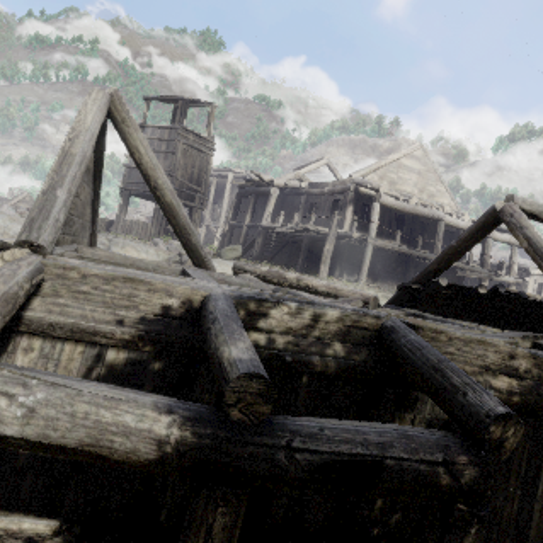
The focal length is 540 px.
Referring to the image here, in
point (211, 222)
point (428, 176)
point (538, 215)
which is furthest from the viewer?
point (211, 222)

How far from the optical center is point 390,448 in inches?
179

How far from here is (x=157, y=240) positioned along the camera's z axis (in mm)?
26301

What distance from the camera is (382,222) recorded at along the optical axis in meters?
30.7

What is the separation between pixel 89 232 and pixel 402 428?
1056 centimetres

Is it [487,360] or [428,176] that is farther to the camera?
[428,176]

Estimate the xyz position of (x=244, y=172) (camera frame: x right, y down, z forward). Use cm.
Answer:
(-270, -945, 5296)

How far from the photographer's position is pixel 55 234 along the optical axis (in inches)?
266

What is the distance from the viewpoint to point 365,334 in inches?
271

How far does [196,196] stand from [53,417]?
29.8 metres

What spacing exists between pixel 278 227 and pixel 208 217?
23833 mm

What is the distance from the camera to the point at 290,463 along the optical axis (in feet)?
14.0

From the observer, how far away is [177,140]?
30.6m

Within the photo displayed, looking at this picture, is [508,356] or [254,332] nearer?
[254,332]

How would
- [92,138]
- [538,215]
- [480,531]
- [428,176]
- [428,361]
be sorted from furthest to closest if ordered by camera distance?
[428,176], [538,215], [92,138], [428,361], [480,531]

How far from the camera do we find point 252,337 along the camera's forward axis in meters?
6.50

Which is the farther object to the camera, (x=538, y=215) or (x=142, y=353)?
(x=538, y=215)

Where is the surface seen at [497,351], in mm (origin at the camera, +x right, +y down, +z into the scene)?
(3047, 1092, 7456)

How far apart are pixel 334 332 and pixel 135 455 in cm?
338

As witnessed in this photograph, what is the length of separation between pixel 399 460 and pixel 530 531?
4.44m

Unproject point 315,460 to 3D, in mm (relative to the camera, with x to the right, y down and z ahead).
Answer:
(352, 1525, 4336)

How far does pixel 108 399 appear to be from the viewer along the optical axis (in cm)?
409

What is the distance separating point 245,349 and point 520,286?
118 ft
